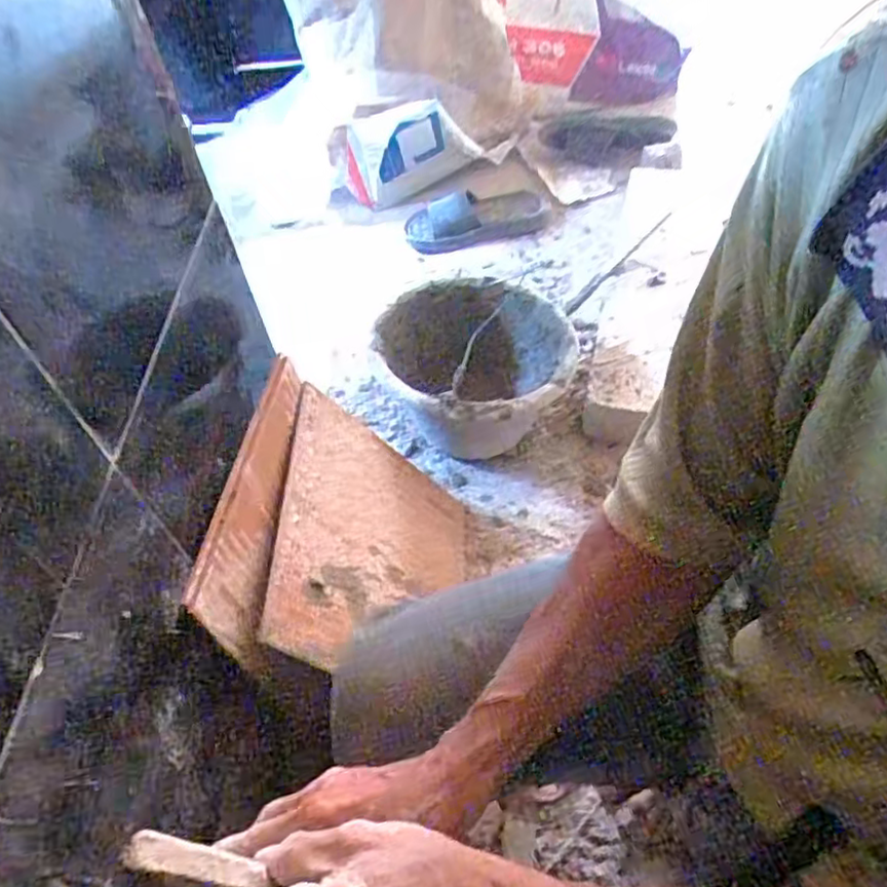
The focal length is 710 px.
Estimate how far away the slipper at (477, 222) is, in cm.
136.8
